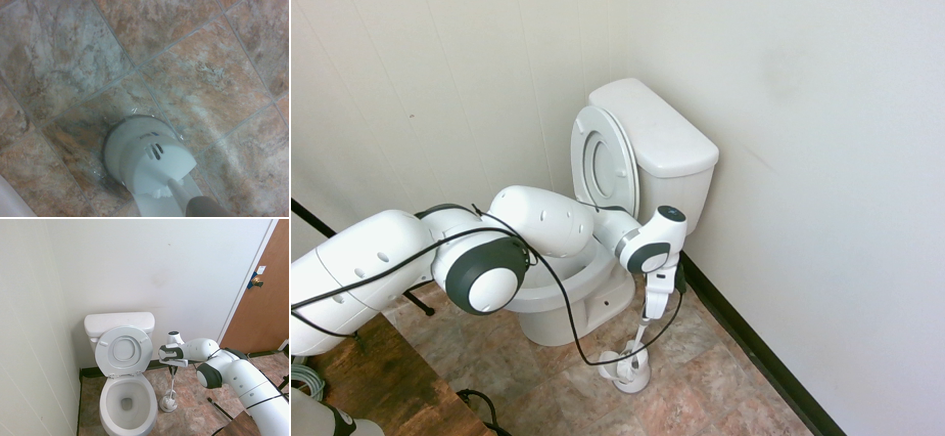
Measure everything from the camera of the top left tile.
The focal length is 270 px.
| the tiled floor located at (203, 77) / the surface at (262, 131) distance | 161 mm |
| the surface at (260, 141) / the surface at (53, 50) distance | 419 mm |
| the surface at (153, 58) / the surface at (136, 122) distance | 120 mm |
| the surface at (158, 27) / the surface at (162, 25) distance | 8 mm |
| the tiled floor located at (203, 77) distance from viewpoint | 510 mm |
